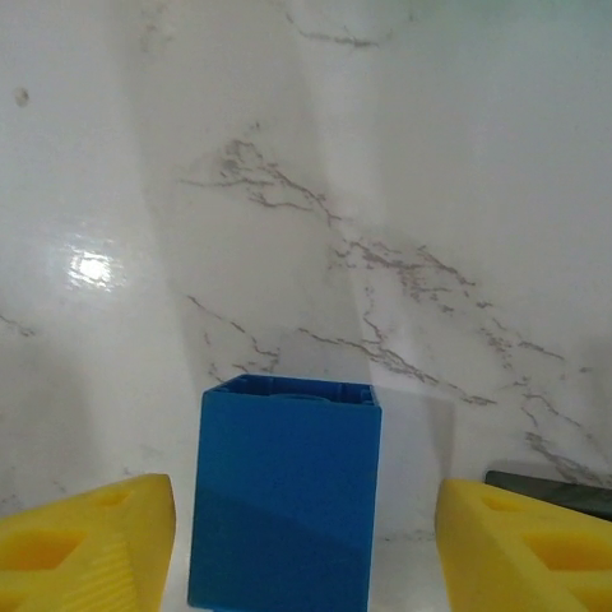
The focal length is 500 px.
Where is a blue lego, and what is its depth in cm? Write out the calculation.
Position in the image: (287, 445)
Edges: (196, 489), (373, 502)
Apparent span = √((373 − 196)² + (502 − 489)²) = 177 px
Physical span ≈ 3.1 cm
Distance from the camera = focal length × physical span / apparent span = 500 × 3.1 / 177 = 8.8 cm
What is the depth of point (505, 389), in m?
0.113
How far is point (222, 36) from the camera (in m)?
0.122
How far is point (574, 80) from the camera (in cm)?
11.3
